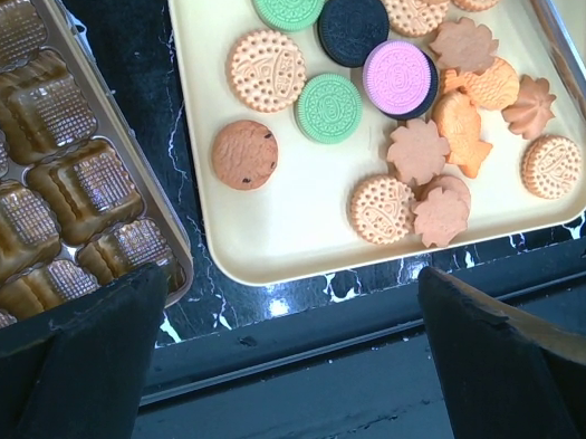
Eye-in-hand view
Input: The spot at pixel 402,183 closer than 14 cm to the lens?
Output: no
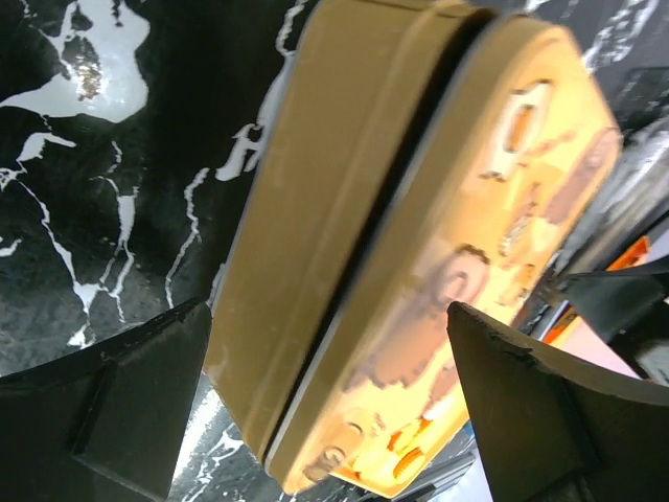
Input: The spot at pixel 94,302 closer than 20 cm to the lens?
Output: yes
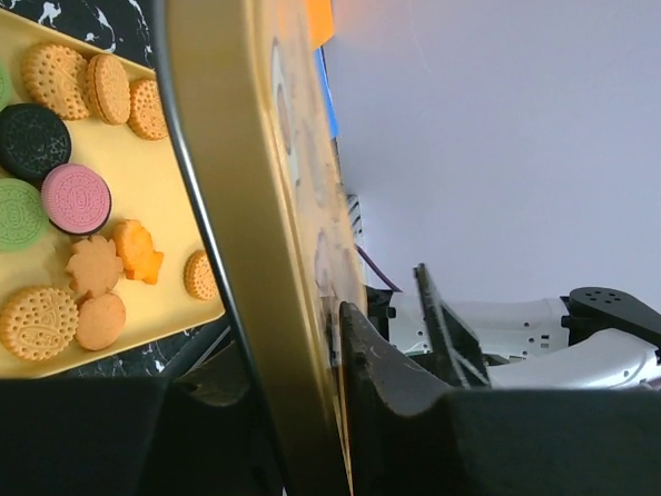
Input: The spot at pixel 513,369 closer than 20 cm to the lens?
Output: no
